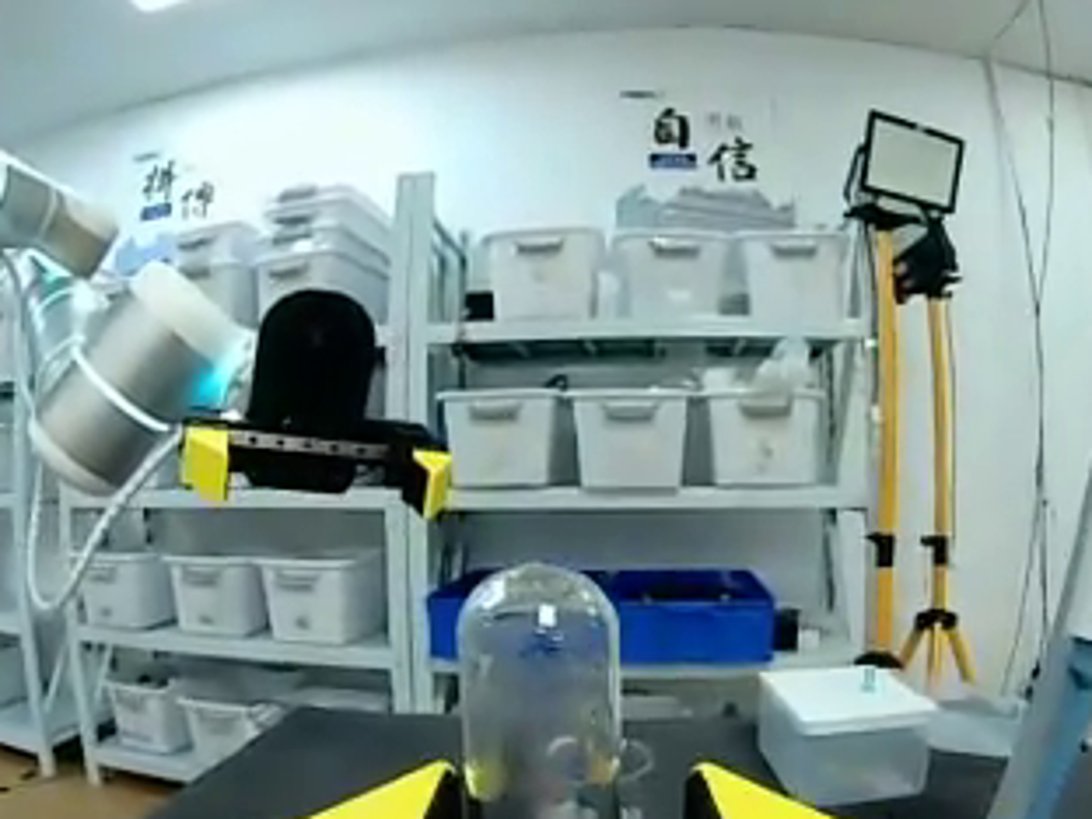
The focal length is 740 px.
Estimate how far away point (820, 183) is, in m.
2.240
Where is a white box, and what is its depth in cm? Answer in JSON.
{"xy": [628, 425], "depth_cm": 170.5}
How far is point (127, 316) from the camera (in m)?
0.458
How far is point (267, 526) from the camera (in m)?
2.409
